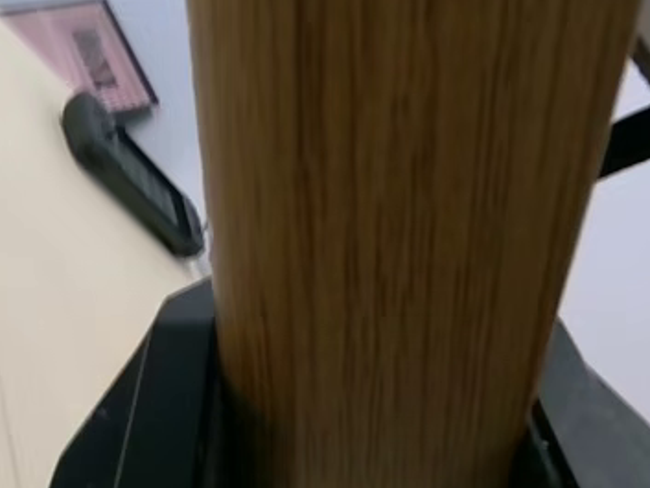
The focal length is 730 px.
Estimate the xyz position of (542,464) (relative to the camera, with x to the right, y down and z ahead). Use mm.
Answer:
(18, 19, 63)

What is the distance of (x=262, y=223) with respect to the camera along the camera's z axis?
0.06m

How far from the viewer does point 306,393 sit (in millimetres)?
64

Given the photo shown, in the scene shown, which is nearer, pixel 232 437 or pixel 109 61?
pixel 232 437

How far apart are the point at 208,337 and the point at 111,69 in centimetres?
92.8

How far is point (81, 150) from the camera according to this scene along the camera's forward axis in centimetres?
58.1

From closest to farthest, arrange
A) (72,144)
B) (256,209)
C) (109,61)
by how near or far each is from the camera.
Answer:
(256,209) → (72,144) → (109,61)

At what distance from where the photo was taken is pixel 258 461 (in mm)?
70

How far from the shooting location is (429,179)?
0.05 m

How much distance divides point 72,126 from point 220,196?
559mm

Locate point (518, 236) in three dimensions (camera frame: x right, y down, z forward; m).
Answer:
(0.014, -0.001, 0.056)

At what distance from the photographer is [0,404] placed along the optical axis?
0.30 metres

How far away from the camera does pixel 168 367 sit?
2.75 inches

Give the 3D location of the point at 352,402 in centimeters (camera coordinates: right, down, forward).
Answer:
(0.2, 1.4, 6.4)

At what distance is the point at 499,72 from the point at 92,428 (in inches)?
1.77

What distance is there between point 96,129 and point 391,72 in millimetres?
576

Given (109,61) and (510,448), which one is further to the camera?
(109,61)

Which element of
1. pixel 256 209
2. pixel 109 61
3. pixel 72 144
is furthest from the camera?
pixel 109 61

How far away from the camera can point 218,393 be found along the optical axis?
0.07 meters

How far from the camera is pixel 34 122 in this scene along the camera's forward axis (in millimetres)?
556

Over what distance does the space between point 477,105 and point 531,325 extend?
0.75 inches

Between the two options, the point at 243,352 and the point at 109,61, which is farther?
the point at 109,61
